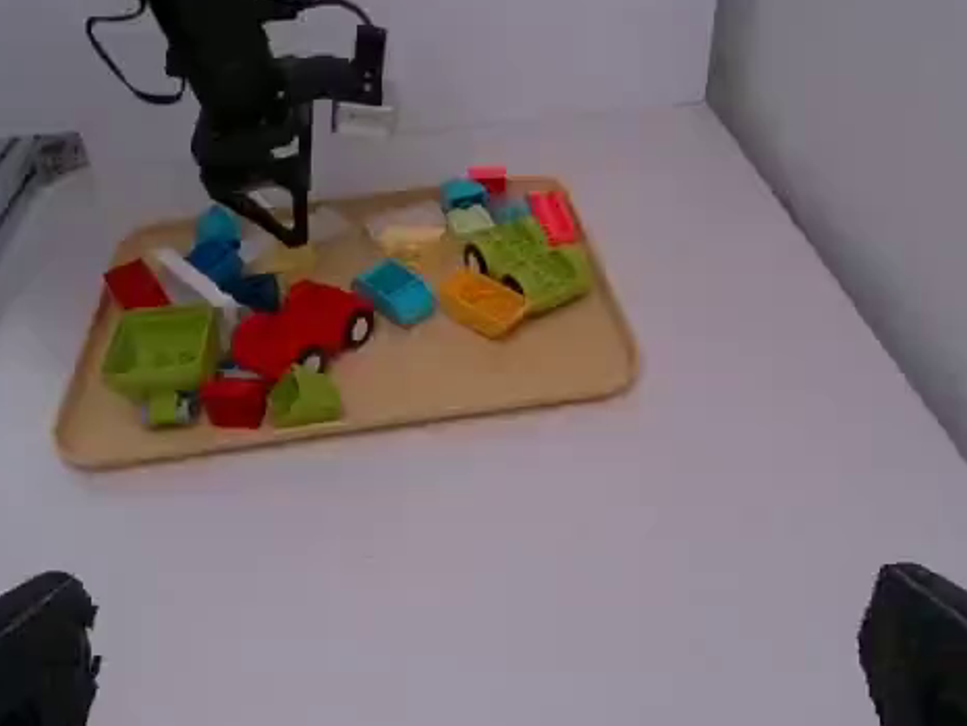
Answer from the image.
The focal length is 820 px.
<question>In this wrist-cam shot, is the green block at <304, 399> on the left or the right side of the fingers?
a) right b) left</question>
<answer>b)</answer>
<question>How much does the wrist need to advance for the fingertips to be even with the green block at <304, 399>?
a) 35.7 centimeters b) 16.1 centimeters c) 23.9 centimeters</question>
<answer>a)</answer>
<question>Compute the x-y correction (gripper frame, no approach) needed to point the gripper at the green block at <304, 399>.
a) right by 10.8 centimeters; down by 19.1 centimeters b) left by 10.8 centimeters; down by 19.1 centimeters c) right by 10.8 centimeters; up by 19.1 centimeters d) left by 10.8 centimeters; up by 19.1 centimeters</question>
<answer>b)</answer>
